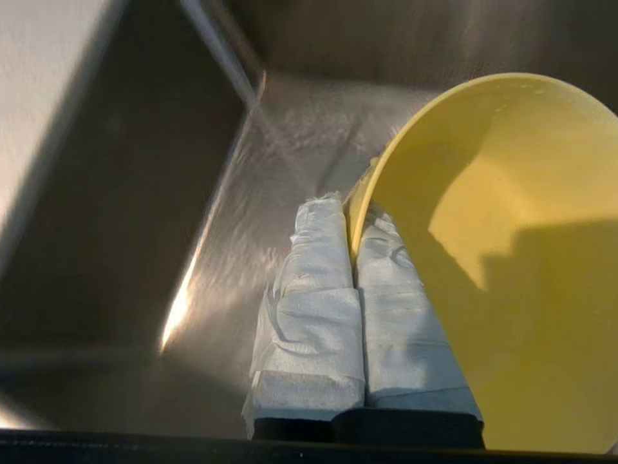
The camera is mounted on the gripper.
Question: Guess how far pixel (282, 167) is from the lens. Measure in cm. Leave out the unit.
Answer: 52.0

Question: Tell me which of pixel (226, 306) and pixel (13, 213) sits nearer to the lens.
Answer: pixel (13, 213)

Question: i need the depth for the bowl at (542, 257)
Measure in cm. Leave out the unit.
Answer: 19.6

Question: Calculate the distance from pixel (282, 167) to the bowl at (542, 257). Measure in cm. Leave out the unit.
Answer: 36.7

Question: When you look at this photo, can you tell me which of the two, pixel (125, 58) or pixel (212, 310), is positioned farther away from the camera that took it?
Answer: pixel (212, 310)

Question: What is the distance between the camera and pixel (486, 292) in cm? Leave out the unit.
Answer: 19.3

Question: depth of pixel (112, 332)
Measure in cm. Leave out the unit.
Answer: 43.1

